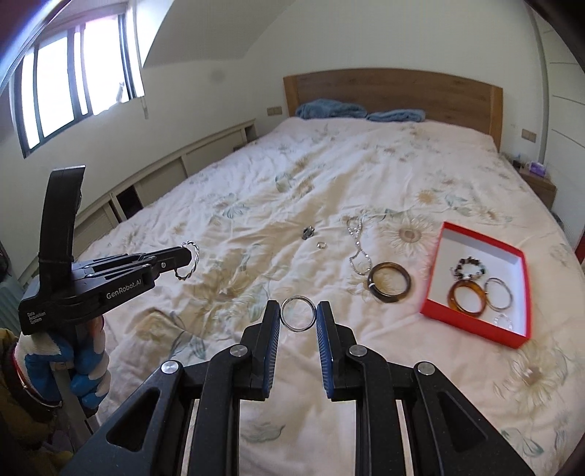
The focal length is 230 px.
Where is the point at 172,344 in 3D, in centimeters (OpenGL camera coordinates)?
(-20.2, -15.2, -29.8)

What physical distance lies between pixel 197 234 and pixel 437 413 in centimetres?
58.6

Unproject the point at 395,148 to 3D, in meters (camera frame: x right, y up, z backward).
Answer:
(0.451, 0.470, -0.899)

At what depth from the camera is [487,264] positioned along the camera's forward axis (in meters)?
0.326

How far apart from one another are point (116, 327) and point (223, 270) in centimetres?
27.1

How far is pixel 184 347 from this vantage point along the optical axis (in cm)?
29.7

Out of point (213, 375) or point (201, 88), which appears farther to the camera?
point (201, 88)

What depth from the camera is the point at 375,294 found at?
1.125ft

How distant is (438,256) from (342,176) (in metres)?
0.402

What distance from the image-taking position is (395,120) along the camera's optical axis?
118.3 centimetres

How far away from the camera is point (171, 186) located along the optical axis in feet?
4.915

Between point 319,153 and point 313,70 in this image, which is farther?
point 313,70

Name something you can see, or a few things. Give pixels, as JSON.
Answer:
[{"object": "twisted hoop", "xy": [190, 261]}, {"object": "plain silver band", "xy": [298, 314]}, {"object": "brown bangle", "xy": [389, 287]}, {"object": "red tray", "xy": [526, 293]}]

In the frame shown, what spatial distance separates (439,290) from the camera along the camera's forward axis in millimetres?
317

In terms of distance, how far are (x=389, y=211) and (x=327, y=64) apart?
170.6cm

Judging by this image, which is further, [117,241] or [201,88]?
[201,88]

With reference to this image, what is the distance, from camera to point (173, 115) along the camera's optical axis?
127.8cm

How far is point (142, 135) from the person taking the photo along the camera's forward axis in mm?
1116
